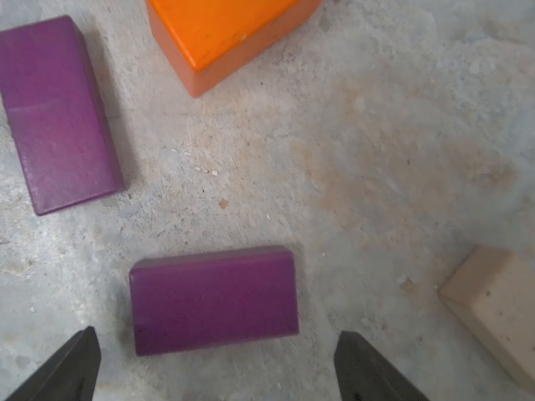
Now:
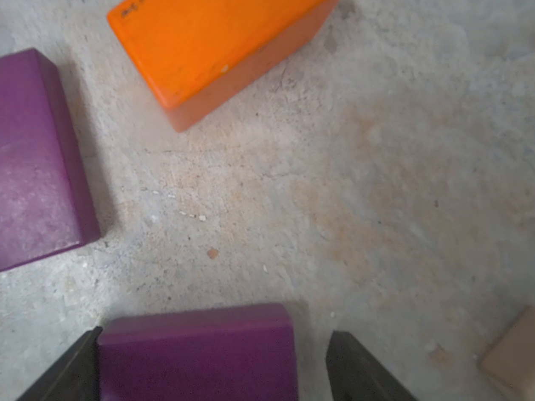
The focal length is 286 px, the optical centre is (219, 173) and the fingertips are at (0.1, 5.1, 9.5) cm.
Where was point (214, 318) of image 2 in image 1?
[228, 254]
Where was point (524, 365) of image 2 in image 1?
[472, 288]
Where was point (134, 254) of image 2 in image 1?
[154, 205]
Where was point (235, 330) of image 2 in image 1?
[246, 262]
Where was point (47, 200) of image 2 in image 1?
[83, 153]
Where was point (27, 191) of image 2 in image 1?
[64, 144]
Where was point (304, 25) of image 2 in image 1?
[306, 4]
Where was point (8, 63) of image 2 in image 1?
[44, 28]
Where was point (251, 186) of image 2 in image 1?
[256, 146]
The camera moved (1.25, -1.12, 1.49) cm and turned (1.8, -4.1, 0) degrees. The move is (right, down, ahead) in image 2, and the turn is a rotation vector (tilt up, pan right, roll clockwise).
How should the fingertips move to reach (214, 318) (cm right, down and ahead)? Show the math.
Same point in image 1: (228, 254)
Lens distortion: small
Without the rotation = (228, 254) rotated by (-1.8, 4.1, 0) degrees = (249, 264)
Parallax in y = 264 - 318 = -54 px
Pixels from centre = 264 - 173 = 91 px
Depth = (focal length × move down - pixels from centre × move ahead) / parallax = (286 × (-1.12) - 91 × 1.49) / (-54) = (-320.32 - 135.59) / (-54) = -455.91 / (-54) = 8.4 cm
Right of the camera ≈ -0.1 cm
Down from the camera ≈ 4.0 cm
Offset = (right, down, depth) - fingertips = (-0.1, 4.0, 8.4) - (0.1, 5.1, 9.5) = (-0.2, -1.1, -1.1) cm
Would closing now pinch that exact spot? maybe
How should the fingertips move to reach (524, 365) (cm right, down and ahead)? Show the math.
Same point in image 1: (472, 288)
Lens distortion: small
Without the rotation = (472, 288) rotated by (-1.8, 4.1, 0) degrees = (515, 307)
Parallax in y = 307 - 365 = -58 px
Pixels from centre = 307 - 173 = 134 px
Depth = (focal length × move down - pixels from centre × move ahead) / parallax = (286 × (-1.12) - 134 × 1.49) / (-58) = (-320.32 - 199.66) / (-58) = -519.98 / (-58) = 9.0 cm
Right of the camera ≈ 9.6 cm
Down from the camera ≈ 5.6 cm
Offset = (right, down, depth) - fingertips = (9.6, 5.6, 9.0) - (0.1, 5.1, 9.5) = (9.5, 0.5, -0.5) cm
Would closing now pinch that exact spot? no
